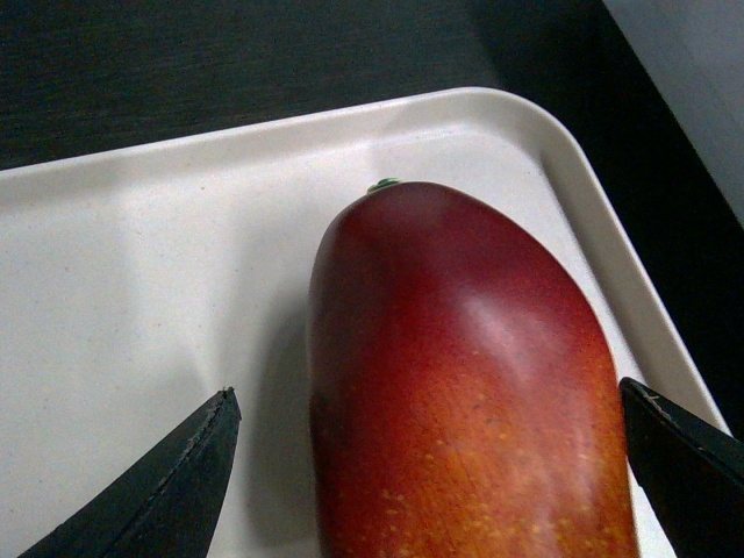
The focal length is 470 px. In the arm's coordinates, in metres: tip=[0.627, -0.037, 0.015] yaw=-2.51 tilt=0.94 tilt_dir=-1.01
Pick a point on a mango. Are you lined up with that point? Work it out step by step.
Mango: at (466, 394)
Where the gripper would land if it went straight down: (423, 394)
Error right in the picture: about 0.002 m
Error up in the picture: about -0.006 m
Picture right, in the arm's axes = (cos(yaw), sin(yaw)) = (cos(-2.51), sin(-2.51)) = (-0.807, -0.590)
Picture up, in the arm's axes = (-sin(yaw), cos(yaw)) = (0.590, -0.807)
Move = error right * picture right + error up * picture up = 0.002 * (-0.807, -0.590) + (-0.006) * (0.590, -0.807) = (-0.005, 0.004) m
Goal = tip + move = (0.627, -0.037) + (-0.005, 0.004) = (0.622, -0.033) m
Length of the move = sqrt((-0.005)^2 + 0.004^2) = 0.006 m
Lined up (within 0.02 m)? 0.006 < 0.02, so yes
